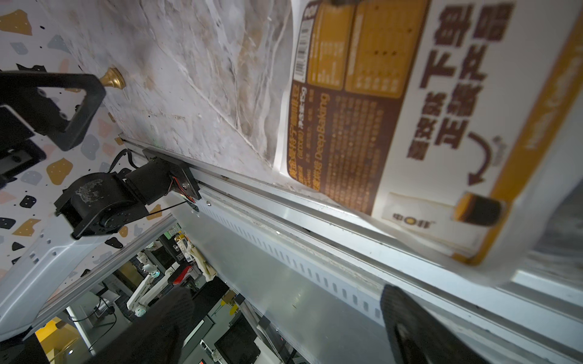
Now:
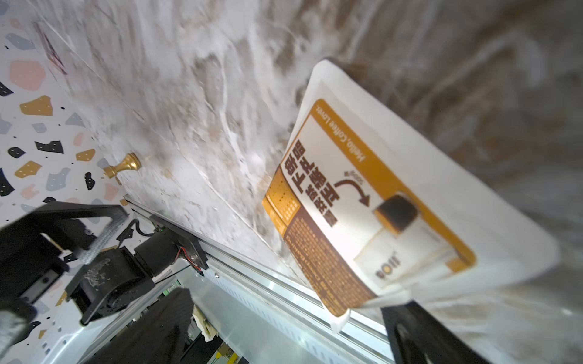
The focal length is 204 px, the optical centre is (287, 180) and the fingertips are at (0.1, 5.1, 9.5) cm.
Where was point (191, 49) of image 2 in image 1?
out of view
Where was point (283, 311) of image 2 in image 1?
[275, 231]
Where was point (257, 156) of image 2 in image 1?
[234, 8]
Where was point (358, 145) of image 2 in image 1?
out of view
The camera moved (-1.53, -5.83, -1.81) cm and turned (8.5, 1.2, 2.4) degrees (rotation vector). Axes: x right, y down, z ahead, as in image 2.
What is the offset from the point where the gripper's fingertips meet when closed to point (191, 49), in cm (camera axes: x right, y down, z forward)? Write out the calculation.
Match in image 1: out of view, so can't triangulate
Depth by eye ~ 14.0 cm
Right of the camera ~ -6.6 cm
Down from the camera ~ -8.4 cm
From the fingertips = (right, down, depth) - fingertips = (-6.6, -8.4, 14.0) - (0.1, 5.1, 9.5) = (-6.7, -13.5, 4.5) cm
Between the fingers? no
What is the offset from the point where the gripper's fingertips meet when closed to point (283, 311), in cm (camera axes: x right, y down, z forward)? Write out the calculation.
Match in image 1: (275, 231)
Lens distortion: small, but non-square pixels can throw off triangulation
Depth by eye ~ 25.2 cm
Right of the camera ~ -0.5 cm
Down from the camera ~ 15.0 cm
From the fingertips = (right, down, depth) - fingertips = (-0.5, 15.0, 25.2) - (0.1, 5.1, 9.5) = (-0.6, 9.9, 15.7) cm
Between the fingers? no
